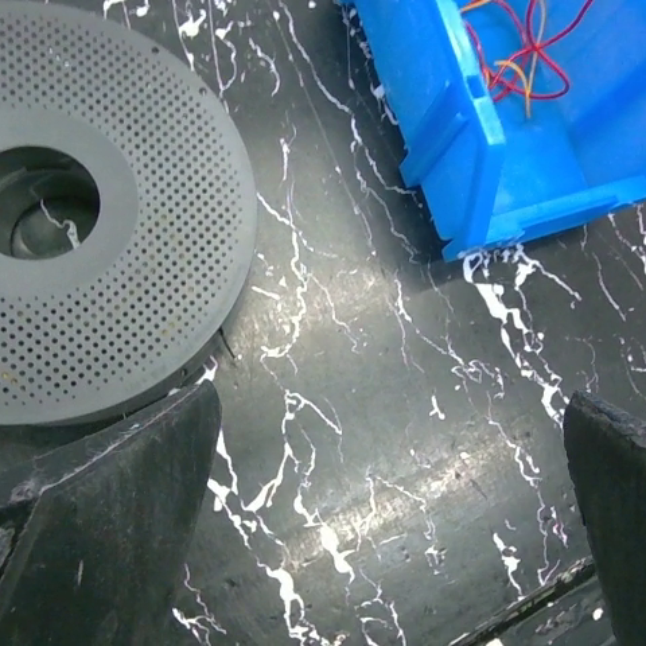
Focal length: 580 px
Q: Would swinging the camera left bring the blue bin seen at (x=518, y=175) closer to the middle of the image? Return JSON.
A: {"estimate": "no"}
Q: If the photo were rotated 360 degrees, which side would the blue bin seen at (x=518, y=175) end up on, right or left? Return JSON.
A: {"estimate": "right"}
